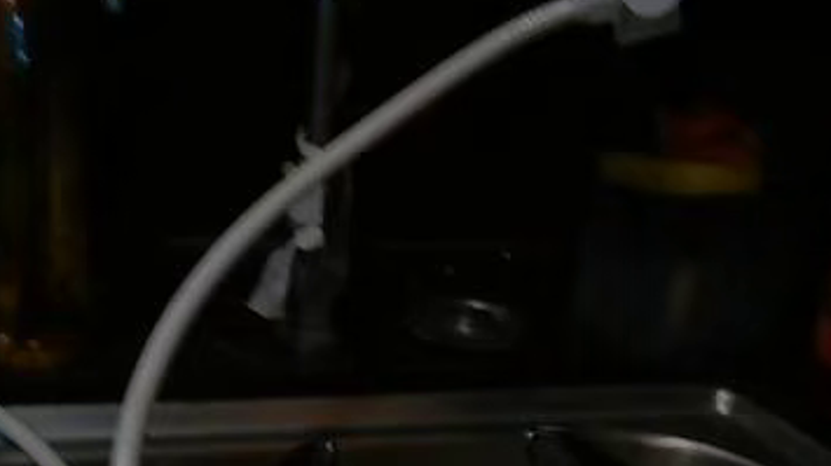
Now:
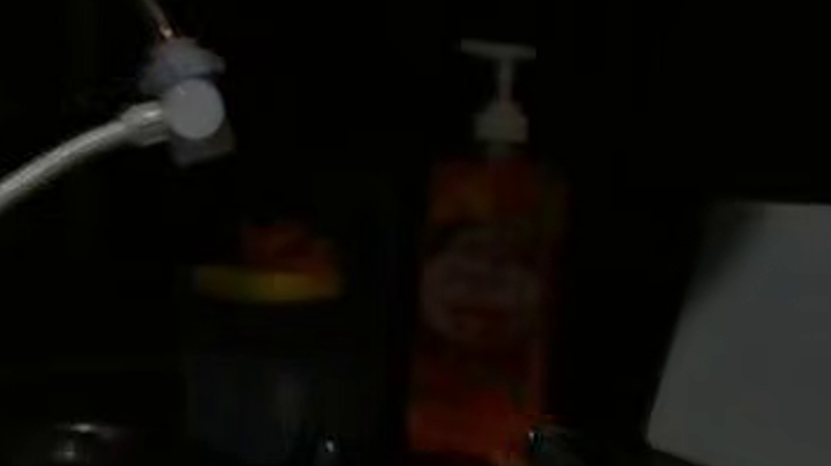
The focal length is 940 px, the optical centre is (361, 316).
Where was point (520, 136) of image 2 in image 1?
out of view
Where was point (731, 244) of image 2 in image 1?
out of view
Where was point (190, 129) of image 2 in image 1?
[643, 7]
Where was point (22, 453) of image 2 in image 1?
[423, 324]
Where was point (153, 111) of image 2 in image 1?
out of view
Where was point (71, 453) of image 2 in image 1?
[465, 328]
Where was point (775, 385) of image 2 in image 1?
out of view
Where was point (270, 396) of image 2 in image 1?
[668, 292]
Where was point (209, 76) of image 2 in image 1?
out of view
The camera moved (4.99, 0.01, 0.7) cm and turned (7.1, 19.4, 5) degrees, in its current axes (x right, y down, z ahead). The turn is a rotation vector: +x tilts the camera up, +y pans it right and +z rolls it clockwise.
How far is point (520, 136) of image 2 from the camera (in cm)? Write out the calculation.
Match in image 1: out of view, so can't triangulate
Depth ≈ 61.4 cm
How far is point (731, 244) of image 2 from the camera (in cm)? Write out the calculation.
Match in image 1: out of view, so can't triangulate
Depth ≈ 69.2 cm
